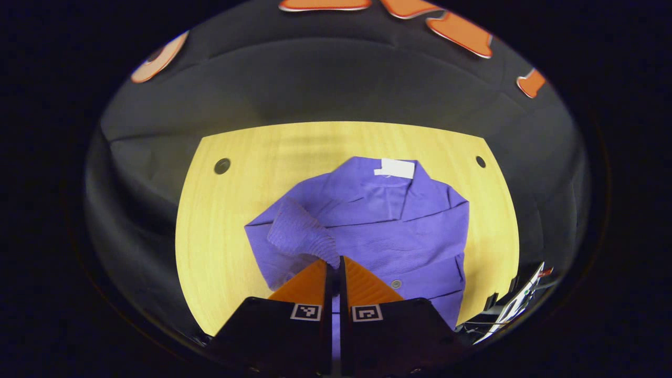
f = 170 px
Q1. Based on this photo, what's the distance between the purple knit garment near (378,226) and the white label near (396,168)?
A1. That's roughly 18.0 centimeters.

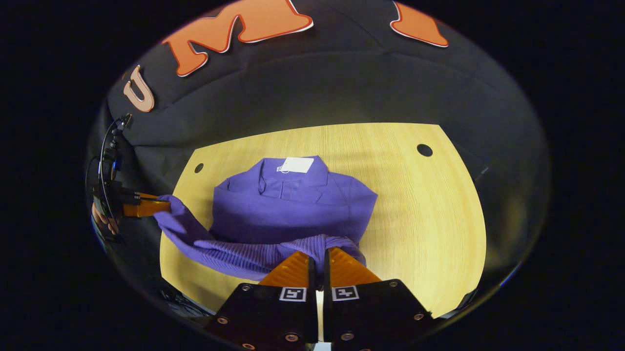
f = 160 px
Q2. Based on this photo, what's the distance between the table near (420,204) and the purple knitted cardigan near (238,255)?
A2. That's roughly 37.3 centimeters.

